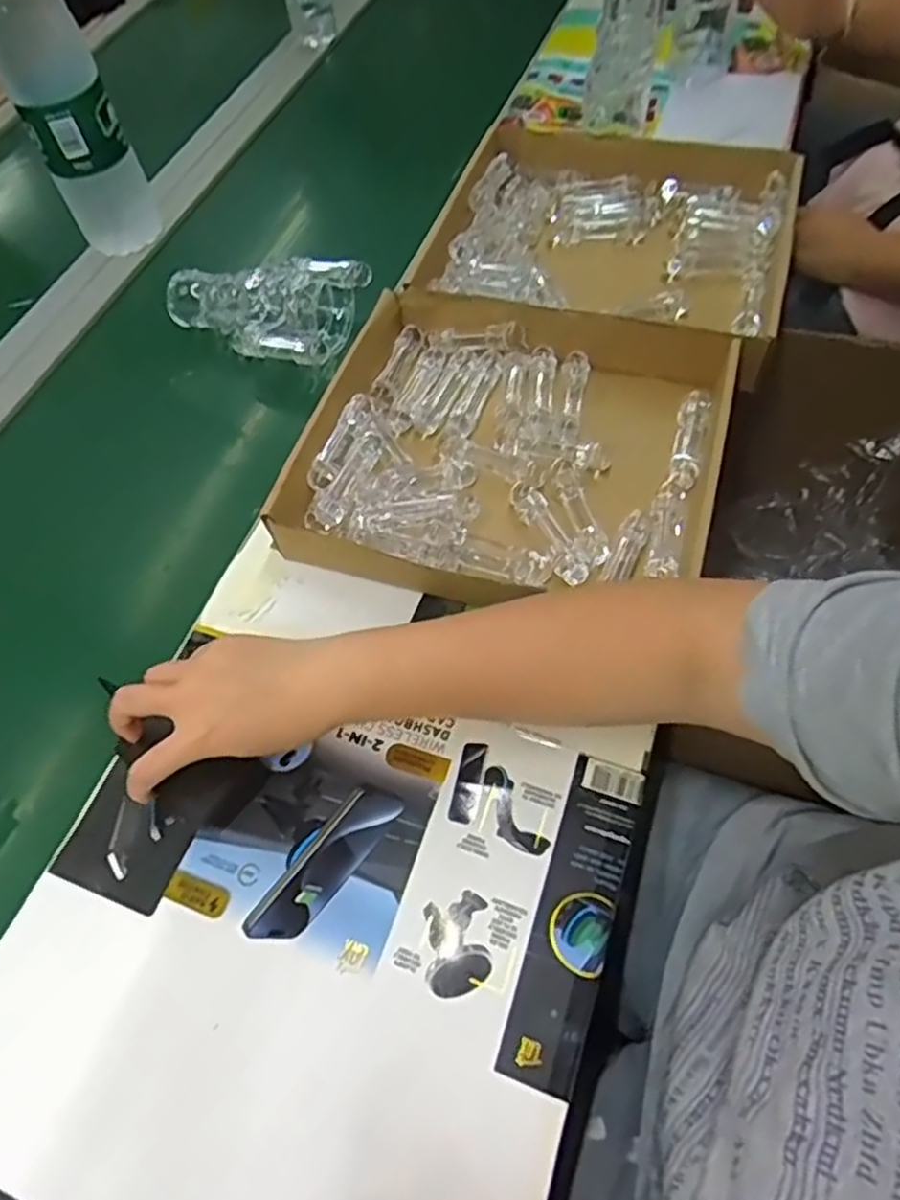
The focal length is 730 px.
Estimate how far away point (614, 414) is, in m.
0.554
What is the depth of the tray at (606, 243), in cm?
71.5
